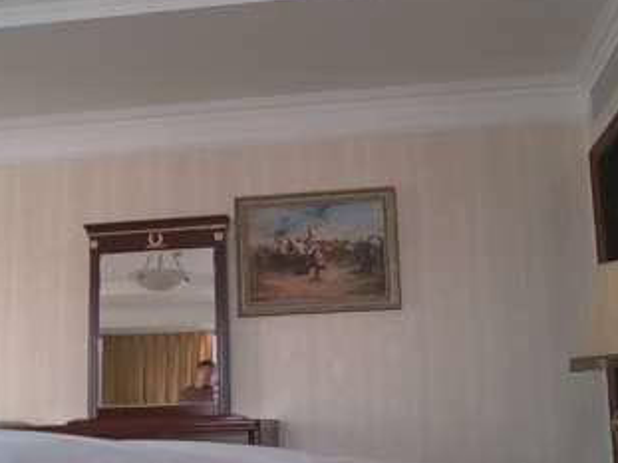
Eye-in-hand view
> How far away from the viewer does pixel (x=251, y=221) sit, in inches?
Maybe 152.1 inches.
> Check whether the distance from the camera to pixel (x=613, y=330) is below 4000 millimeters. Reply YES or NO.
YES.
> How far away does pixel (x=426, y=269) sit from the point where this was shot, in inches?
The camera is 146.4 inches from pixel (x=426, y=269).
